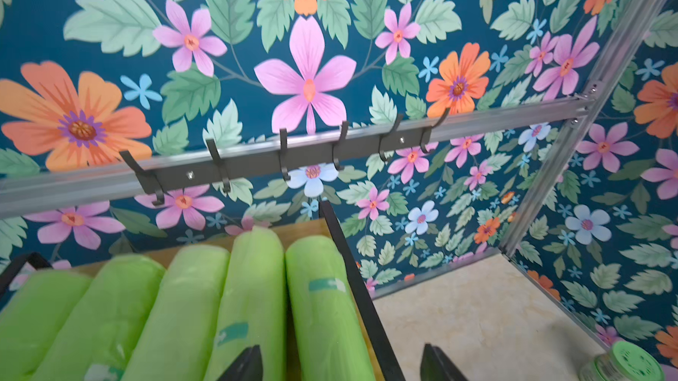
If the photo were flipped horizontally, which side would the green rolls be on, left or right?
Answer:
Right.
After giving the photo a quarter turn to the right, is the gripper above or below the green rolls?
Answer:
Below.
